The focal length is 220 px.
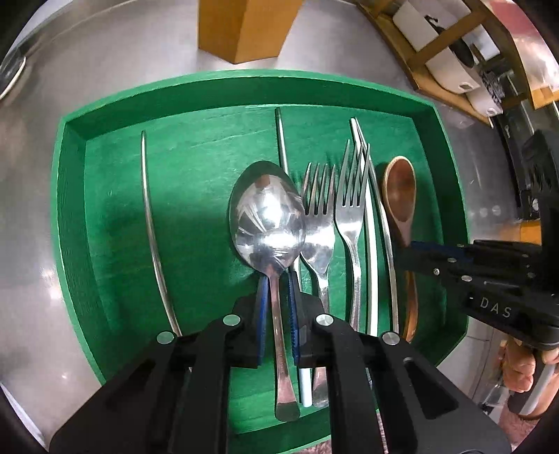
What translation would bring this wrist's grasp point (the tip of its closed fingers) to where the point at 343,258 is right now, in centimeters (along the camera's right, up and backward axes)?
(4.5, 1.1, -1.4)

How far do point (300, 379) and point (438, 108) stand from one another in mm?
391

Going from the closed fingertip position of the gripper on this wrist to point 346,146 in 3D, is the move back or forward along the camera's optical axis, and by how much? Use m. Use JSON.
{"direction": "forward", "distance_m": 0.022}

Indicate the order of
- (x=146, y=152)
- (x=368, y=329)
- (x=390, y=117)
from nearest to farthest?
(x=146, y=152) < (x=368, y=329) < (x=390, y=117)

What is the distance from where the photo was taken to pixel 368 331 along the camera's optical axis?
5.56 inches

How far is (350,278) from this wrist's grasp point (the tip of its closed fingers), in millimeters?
53

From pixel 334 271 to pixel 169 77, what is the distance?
0.20m

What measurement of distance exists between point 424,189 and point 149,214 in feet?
0.77

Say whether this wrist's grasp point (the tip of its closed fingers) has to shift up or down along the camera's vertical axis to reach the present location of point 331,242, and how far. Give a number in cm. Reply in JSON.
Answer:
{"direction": "up", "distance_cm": 2.4}

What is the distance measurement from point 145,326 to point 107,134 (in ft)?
0.43

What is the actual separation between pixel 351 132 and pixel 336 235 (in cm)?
8.5

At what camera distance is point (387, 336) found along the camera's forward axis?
0.214ft

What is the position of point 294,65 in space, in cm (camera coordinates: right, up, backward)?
(1.4, 15.0, -16.1)

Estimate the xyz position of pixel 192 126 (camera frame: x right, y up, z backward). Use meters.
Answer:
(-0.057, 0.064, -0.122)

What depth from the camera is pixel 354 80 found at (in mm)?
125

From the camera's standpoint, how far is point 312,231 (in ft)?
0.44

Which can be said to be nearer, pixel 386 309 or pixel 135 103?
pixel 135 103

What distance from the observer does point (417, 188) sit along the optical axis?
175 mm

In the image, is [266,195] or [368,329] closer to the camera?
[266,195]

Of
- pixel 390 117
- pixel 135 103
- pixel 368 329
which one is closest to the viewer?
pixel 135 103

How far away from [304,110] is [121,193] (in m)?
0.14

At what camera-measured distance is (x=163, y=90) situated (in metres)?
0.09

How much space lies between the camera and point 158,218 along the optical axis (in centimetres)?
11.3

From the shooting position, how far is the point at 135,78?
0.12 metres

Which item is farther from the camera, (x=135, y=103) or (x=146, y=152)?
(x=146, y=152)

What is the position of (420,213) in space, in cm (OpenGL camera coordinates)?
(13.3, 1.1, -17.3)

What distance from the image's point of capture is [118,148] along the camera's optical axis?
0.348 ft
